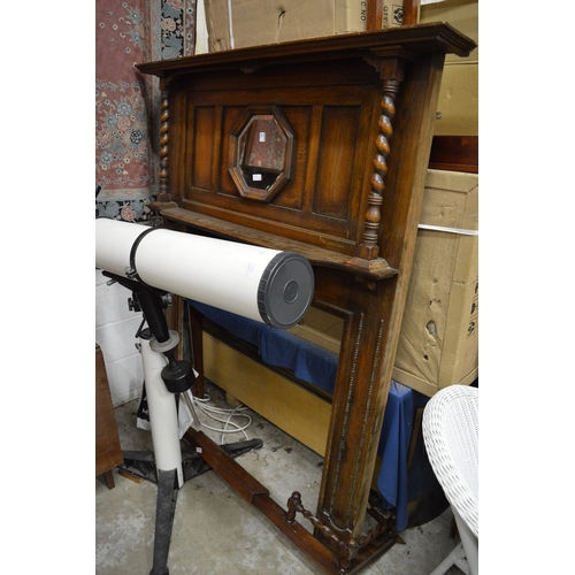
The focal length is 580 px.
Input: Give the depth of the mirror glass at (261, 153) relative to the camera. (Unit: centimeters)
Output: 208.2 cm
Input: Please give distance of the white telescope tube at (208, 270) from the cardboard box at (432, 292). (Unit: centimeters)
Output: 73.5 cm
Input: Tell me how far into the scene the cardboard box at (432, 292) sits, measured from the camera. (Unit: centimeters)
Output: 183.6 cm
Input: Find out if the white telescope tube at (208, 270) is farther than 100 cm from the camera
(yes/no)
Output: yes
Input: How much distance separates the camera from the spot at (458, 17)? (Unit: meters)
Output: 1.855 m
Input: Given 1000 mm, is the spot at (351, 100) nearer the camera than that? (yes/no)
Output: no
